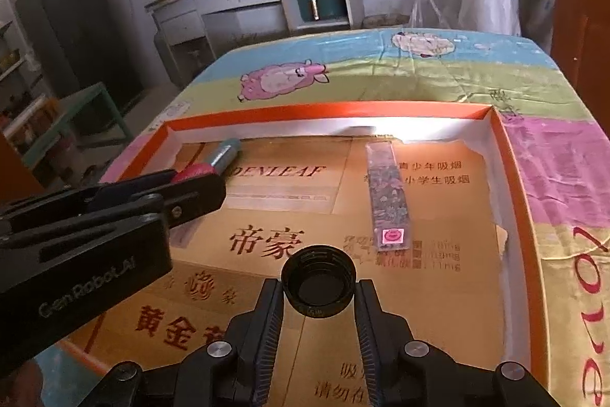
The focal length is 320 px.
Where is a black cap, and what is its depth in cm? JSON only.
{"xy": [319, 277], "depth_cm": 13.0}
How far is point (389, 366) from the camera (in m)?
0.07
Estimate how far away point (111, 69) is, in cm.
204.7
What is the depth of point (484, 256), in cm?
15.9
